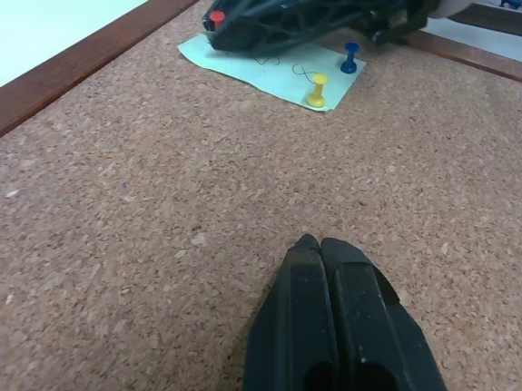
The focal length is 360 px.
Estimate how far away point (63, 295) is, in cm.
9.0
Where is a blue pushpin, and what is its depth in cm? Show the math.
Pixel: (349, 59)
Edges: (346, 73), (354, 42)
Apparent size = √((354 - 346)² + (73 - 42)²) = 32 px
True size ≈ 1.4 cm
Distance = focal length × true size / apparent size = 360 × 1.4 / 32 = 15.7 cm
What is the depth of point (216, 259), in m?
0.10
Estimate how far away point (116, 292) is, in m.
0.09
